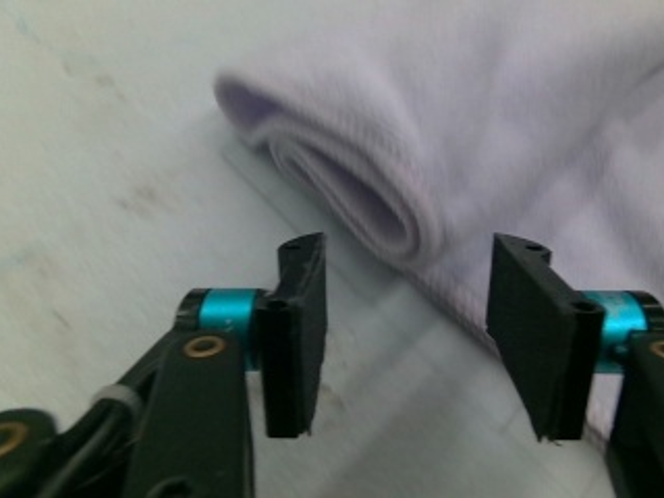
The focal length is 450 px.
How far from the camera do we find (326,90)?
0.365ft

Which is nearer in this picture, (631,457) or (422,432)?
(631,457)

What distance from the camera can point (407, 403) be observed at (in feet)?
0.38

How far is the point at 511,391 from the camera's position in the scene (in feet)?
0.39

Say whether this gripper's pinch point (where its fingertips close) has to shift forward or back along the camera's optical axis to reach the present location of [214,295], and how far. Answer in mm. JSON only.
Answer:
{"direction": "back", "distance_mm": 28}

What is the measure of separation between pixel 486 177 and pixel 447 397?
0.07 metres

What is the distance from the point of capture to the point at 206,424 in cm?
5.5

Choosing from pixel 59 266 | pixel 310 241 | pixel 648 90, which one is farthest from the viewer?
pixel 648 90

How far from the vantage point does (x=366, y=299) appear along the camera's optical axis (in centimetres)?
12.9

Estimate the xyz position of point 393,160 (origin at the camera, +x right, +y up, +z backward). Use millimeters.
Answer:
(15, 22, -109)

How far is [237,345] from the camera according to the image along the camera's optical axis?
0.229 ft

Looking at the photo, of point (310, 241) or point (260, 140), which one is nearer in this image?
point (310, 241)

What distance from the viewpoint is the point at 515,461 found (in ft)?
0.36

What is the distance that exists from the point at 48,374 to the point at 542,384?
114 mm

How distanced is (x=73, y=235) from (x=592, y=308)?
13.4 cm

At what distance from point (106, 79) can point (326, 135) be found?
0.321ft

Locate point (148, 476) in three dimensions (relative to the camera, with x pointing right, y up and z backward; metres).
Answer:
(-0.019, -0.024, -0.048)

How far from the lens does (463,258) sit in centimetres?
13.6

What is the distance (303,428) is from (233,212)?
0.08 m

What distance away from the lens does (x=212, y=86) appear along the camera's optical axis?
16.7 centimetres

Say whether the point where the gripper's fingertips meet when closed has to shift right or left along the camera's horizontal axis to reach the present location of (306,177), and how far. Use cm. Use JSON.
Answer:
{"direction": "left", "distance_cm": 2.7}

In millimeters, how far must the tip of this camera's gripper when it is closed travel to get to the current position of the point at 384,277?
21

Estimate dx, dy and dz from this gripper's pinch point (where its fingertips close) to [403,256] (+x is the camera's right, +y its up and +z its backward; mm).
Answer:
(1, 4, -11)

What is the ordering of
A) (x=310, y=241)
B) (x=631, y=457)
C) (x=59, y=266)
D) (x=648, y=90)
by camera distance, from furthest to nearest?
(x=648, y=90) → (x=59, y=266) → (x=310, y=241) → (x=631, y=457)

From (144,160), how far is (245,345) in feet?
0.32

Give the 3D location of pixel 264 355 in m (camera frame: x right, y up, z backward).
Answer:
(-0.011, -0.017, -0.074)

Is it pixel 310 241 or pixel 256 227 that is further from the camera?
pixel 256 227
